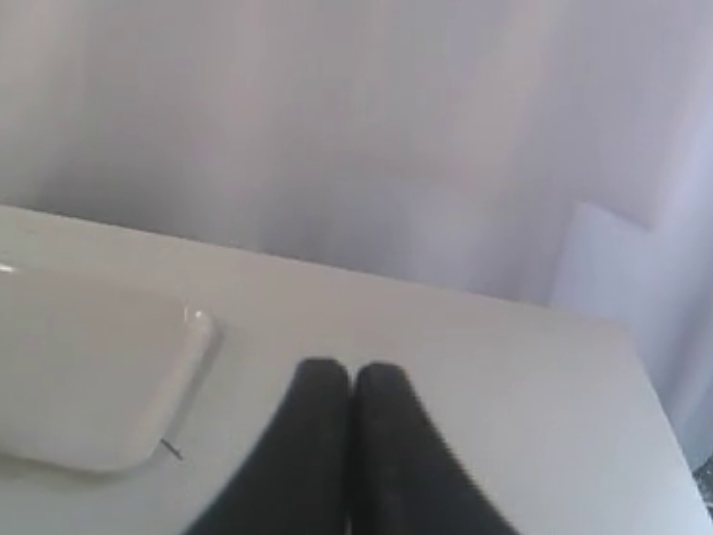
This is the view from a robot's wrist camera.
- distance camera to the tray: 65.0 cm
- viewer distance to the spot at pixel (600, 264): 82.1 cm
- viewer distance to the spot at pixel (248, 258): 78.9 cm
